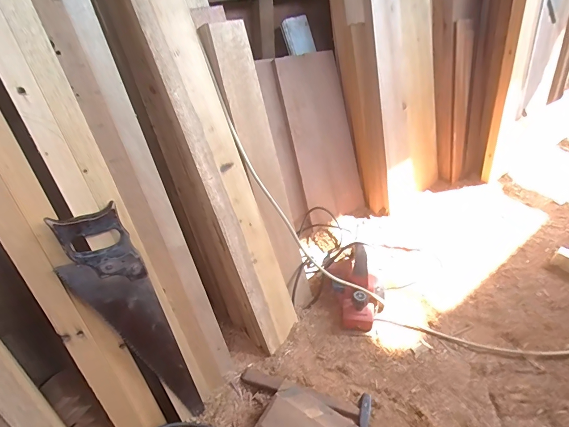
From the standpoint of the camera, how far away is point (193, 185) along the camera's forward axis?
2.459 feet

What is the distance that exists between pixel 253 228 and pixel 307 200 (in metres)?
0.46

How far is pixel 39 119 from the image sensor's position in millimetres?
473

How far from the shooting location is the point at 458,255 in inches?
43.56

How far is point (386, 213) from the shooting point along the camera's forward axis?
122.6 cm

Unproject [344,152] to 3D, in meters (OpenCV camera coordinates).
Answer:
(0.211, -0.215, 1.232)

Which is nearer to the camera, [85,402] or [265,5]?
[85,402]

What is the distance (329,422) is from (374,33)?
102.4cm

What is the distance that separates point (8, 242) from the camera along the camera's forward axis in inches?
18.38

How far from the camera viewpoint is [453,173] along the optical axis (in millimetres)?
1428

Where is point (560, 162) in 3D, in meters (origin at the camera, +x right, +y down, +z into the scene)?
(1.169, -0.215, 1.483)

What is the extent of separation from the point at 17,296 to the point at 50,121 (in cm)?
41.7

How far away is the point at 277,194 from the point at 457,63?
0.93 m

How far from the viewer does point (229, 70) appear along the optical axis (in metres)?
0.77

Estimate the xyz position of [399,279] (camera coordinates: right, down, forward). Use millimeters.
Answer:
(330, 188, 1000)

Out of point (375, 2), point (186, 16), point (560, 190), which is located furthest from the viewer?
point (560, 190)

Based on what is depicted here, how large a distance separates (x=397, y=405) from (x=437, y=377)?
0.395ft

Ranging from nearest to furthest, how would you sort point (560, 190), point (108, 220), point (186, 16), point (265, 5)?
point (108, 220)
point (186, 16)
point (265, 5)
point (560, 190)

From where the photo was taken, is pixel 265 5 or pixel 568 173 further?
pixel 568 173

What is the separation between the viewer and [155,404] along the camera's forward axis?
0.67 m

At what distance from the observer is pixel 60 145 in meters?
0.49

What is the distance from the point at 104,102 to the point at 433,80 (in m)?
1.16
